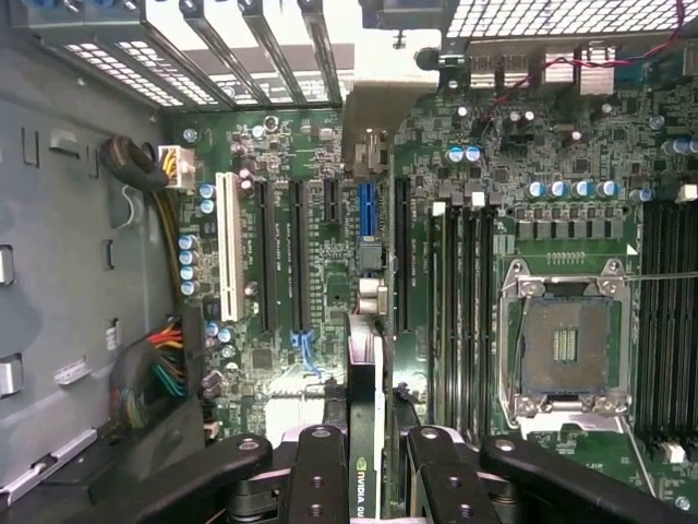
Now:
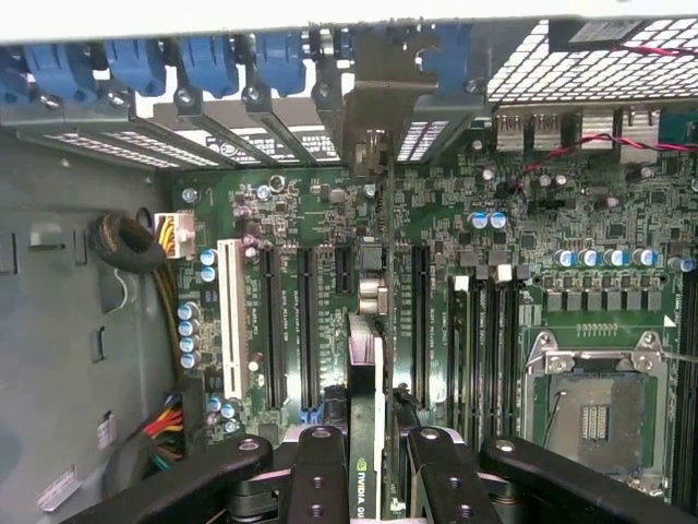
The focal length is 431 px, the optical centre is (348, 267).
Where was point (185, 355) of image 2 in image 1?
[185, 282]
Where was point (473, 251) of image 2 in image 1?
[451, 184]
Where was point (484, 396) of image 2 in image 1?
[462, 321]
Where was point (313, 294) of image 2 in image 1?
[304, 223]
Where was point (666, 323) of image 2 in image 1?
[629, 251]
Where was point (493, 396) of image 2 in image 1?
[470, 320]
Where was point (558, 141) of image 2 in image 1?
[526, 78]
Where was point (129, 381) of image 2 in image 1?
[134, 297]
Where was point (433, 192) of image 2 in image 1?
[414, 131]
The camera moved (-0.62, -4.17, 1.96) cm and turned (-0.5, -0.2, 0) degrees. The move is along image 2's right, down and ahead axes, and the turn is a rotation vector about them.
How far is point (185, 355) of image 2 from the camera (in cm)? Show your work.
Match in image 1: (185, 282)
Lens distortion: small
Without the rotation = (185, 282) rotated by (0.5, 0.2, 0) degrees = (187, 278)
Parallax in y = 278 - 355 = -77 px
Pixels from centre = 278 - 267 = 11 px
Depth = (focal length × move down - pixels from centre × move ahead) / parallax = (431 × (-4.17) - 11 × 1.96) / (-77) = (-1797.27 - 21.56) / (-77) = -1818.83 / (-77) = 23.6 cm
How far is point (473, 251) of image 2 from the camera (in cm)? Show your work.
Match in image 1: (451, 184)
Lens distortion: small
Without the rotation = (451, 184) rotated by (0.5, 0.2, 0) degrees = (453, 180)
Parallax in y = 180 - 251 = -71 px
Pixels from centre = 180 - 267 = -87 px
Depth = (focal length × move down - pixels from centre × move ahead) / parallax = (431 × (-4.17) - (-87) × 1.96) / (-71) = (-1797.27 - (-170.52)) / (-71) = -1626.75 / (-71) = 22.9 cm
